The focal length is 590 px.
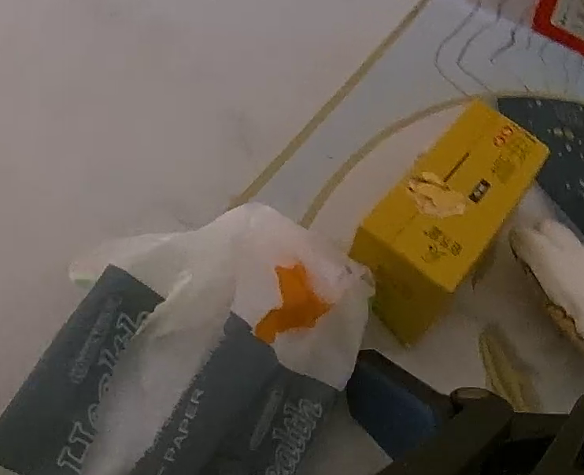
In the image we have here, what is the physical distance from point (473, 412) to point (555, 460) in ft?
0.070

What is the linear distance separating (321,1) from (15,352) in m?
0.205

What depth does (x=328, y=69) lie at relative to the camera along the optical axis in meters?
0.238

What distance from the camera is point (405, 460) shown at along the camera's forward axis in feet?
0.270

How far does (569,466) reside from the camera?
76 millimetres

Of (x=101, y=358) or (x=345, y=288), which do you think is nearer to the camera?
(x=101, y=358)

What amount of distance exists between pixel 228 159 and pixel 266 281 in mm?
94

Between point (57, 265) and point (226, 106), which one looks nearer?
point (57, 265)

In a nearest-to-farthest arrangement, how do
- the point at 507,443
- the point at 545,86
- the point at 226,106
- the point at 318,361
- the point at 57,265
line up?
the point at 507,443, the point at 318,361, the point at 57,265, the point at 226,106, the point at 545,86

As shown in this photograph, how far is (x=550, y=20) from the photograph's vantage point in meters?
0.257

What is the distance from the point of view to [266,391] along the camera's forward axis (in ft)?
0.390

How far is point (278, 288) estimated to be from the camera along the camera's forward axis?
12.3 centimetres

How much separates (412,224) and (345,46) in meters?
0.121

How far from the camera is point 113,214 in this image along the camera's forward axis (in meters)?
0.191

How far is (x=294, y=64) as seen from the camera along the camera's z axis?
0.238m

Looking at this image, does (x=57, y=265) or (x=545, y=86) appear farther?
(x=545, y=86)

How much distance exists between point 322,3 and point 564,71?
0.397 feet

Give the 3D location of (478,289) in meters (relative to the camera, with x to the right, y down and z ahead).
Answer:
(0.061, 0.017, 0.184)

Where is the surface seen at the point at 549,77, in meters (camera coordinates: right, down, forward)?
(0.122, -0.070, 0.248)

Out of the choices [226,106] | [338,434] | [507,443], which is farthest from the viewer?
[226,106]

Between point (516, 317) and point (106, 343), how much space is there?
130 millimetres

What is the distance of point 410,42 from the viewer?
25.3 centimetres

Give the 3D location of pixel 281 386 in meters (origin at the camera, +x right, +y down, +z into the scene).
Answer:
(-0.002, 0.031, 0.121)
